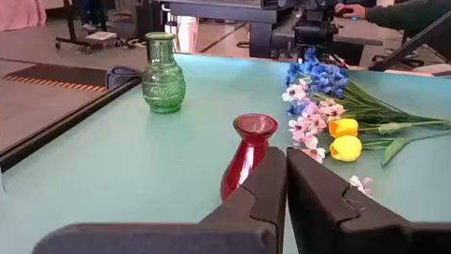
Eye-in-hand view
After turning this image a quarter turn clockwise, is the red vase located at (255, 126) below or above the green vase located at (164, 85)? below
Shifting my gaze from the green vase located at (164, 85) to the red vase located at (255, 126) in this shot, do my eyes move right or left? right
